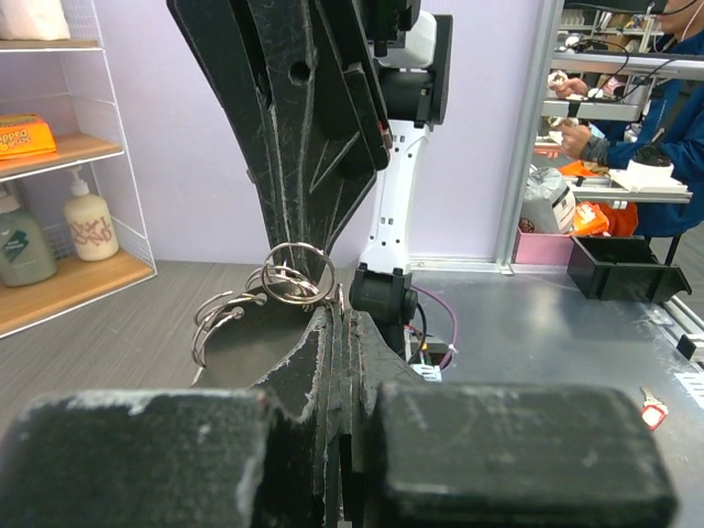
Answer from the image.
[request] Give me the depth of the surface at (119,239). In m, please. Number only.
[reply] 0.901
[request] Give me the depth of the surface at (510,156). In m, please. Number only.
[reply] 0.800
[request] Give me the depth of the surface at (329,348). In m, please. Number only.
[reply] 0.104
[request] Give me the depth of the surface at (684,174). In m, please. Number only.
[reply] 1.235
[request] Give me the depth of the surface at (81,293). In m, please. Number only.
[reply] 0.765
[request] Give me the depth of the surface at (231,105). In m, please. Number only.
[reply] 0.168
